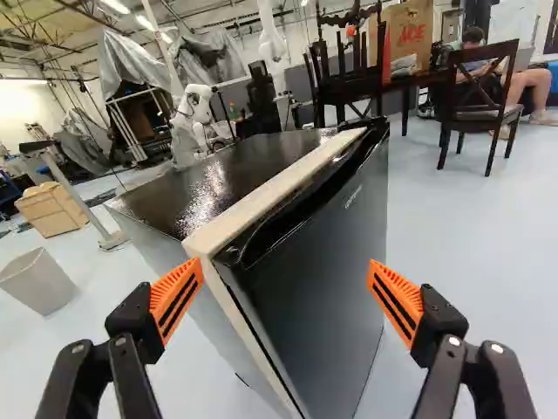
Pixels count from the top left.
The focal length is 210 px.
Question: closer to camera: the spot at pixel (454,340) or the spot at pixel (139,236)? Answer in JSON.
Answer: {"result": "spot at pixel (454,340)"}

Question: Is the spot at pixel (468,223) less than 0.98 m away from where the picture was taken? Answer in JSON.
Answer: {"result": false}

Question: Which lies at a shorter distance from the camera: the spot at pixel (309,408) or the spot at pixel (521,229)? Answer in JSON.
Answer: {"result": "spot at pixel (309,408)"}

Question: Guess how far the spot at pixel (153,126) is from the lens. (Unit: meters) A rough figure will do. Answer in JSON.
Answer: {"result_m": 4.71}

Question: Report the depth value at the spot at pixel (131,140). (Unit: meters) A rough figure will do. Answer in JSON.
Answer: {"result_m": 4.60}

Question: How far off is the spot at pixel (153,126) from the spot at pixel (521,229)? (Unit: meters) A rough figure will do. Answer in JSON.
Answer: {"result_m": 6.07}

